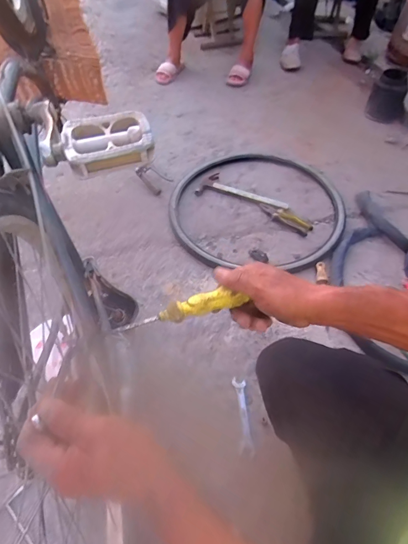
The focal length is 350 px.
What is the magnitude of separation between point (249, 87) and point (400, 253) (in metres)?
1.140

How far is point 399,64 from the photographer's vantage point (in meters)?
1.851

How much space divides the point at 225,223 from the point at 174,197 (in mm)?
196

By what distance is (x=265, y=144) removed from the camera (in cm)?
145.0

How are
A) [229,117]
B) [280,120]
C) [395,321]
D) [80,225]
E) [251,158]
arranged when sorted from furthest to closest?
[229,117]
[280,120]
[251,158]
[80,225]
[395,321]

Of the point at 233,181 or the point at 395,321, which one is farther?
the point at 233,181

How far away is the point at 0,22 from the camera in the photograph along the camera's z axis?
2.246 ft

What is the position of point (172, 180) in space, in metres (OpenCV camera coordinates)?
(-0.119, -0.342, 1.306)

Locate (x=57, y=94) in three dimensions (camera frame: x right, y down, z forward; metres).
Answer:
(-0.443, -0.538, 1.057)

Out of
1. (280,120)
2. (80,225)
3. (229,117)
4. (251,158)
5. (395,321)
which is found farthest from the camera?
(229,117)

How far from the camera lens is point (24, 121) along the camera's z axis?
0.468 m

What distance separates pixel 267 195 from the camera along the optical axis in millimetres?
1297

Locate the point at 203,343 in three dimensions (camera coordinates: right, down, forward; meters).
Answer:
(-0.002, 0.182, 0.895)

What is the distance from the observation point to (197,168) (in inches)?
51.99

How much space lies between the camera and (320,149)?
143.4 cm

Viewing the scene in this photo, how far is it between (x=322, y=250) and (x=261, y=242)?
0.191 metres

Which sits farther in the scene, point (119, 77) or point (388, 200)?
point (119, 77)

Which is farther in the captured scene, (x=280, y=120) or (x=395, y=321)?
(x=280, y=120)

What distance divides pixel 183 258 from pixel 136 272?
155mm

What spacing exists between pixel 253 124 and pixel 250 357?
1.157 meters

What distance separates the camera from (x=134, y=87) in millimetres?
1802

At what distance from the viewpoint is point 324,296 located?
0.404m

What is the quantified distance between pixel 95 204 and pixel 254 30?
1.329m
